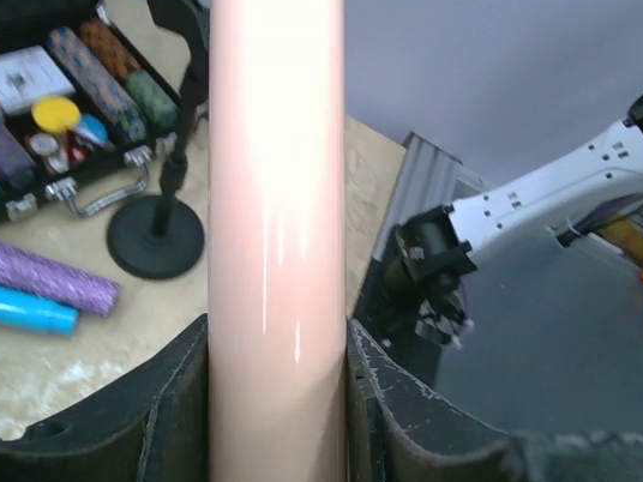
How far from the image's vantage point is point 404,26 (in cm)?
72.6

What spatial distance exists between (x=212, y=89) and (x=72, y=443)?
0.272 feet

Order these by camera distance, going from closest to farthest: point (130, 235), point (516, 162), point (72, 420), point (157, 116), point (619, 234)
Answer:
point (72, 420)
point (130, 235)
point (157, 116)
point (516, 162)
point (619, 234)

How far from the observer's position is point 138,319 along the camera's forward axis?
534mm

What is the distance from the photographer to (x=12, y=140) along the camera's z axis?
53.4 cm

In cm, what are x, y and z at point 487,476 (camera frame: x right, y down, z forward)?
(1.3, 1.8, 4.0)

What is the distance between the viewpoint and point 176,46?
76.5 cm

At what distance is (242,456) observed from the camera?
10.7 centimetres

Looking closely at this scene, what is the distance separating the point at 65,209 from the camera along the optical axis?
0.565m

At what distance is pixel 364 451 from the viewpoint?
8.5cm

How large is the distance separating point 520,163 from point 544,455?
2.829 ft

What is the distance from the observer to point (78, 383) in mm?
482

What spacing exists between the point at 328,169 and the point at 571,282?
0.808 metres

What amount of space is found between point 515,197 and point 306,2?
0.449 meters

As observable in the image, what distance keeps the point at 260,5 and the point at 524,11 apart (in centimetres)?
65.5

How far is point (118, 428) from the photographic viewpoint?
69 millimetres

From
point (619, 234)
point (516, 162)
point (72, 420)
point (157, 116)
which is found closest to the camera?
point (72, 420)

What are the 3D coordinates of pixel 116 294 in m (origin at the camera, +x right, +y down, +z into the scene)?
(-0.217, 0.057, 0.539)

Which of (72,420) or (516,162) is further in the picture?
(516,162)

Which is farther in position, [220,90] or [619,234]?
[619,234]

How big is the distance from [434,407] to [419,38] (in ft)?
2.400

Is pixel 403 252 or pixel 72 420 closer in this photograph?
pixel 72 420

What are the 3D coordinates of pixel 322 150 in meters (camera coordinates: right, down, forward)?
(0.000, -0.020, 0.115)
